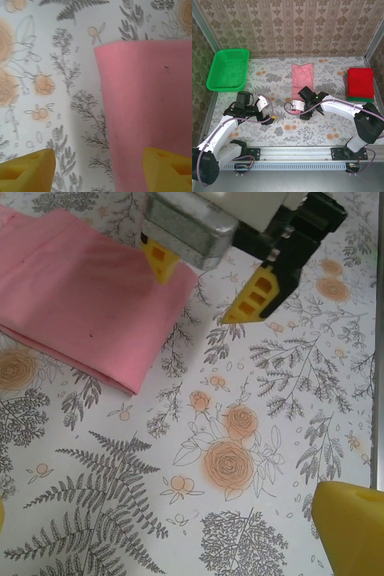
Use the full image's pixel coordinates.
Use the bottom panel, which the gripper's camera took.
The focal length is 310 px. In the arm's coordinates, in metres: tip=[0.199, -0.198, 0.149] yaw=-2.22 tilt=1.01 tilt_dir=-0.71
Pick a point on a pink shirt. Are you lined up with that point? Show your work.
Pink shirt: at (68, 288)
Where the gripper would land if it went straight down: (137, 542)
Offset right in the image ≈ -0.071 m
Offset up in the image ≈ 0.217 m
Image right, in the arm's axes = (cos(yaw), sin(yaw)) = (cos(-2.22), sin(-2.22)) = (-0.605, -0.797)
Image up, in the arm's axes = (-sin(yaw), cos(yaw)) = (0.797, -0.605)
Move = offset right * image right + offset up * image up = -0.071 * (-0.605, -0.797) + 0.217 * (0.797, -0.605) = (0.216, -0.075) m
New position = tip + move = (0.199, -0.198) + (0.216, -0.075) = (0.415, -0.273) m
Distance to move = sqrt(0.216^2 + (-0.075)^2) = 0.229 m
Lined up (within 0.02 m)? 0.229 >= 0.02, so no
